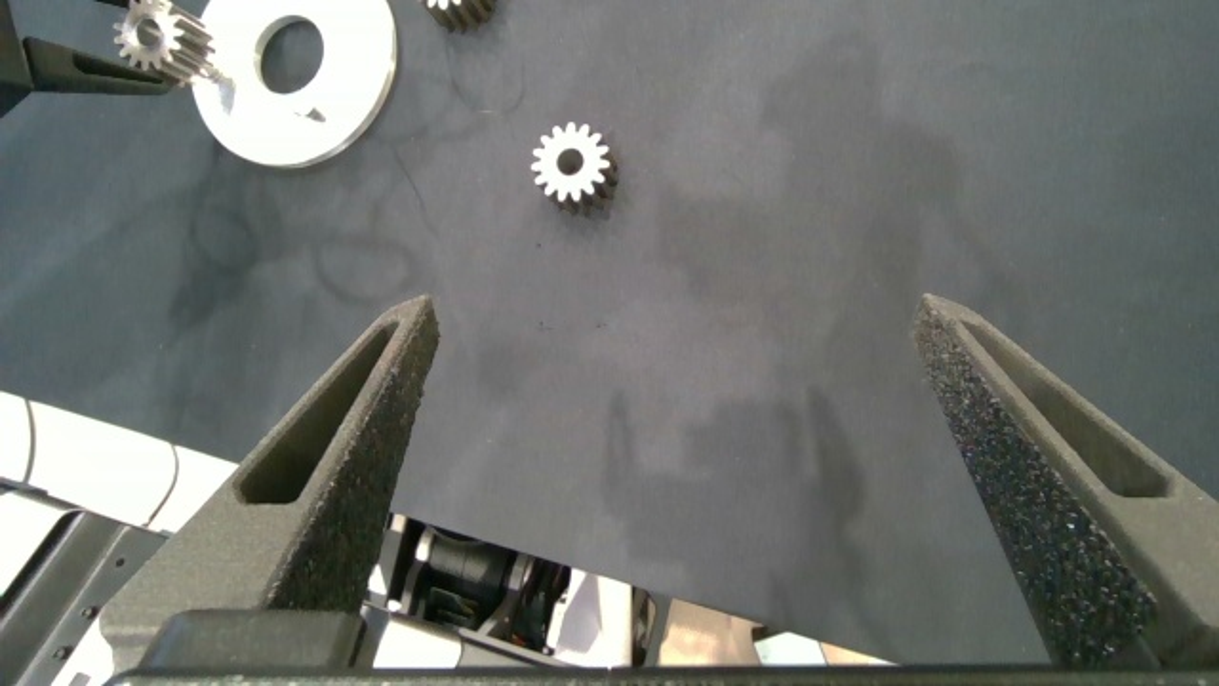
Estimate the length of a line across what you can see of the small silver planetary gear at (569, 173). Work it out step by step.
Actual size: about 3.8 cm
Edge pixels: (544, 188), (608, 151)
Apparent size = sqrt((608 - 544)^2 + (188 - 151)^2) = 74 px
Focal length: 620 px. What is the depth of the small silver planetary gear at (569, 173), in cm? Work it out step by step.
Depth = focal length * actual size / apparent size = 620 * 3.8 / 74 = 31.8 cm
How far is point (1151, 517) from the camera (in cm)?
7.4
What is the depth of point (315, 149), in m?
0.37
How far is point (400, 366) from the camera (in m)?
0.11
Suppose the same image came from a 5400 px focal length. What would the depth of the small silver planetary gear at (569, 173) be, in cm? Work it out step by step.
Depth = focal length * actual size / apparent size = 5400 * 3.8 / 74 = 277.3 cm
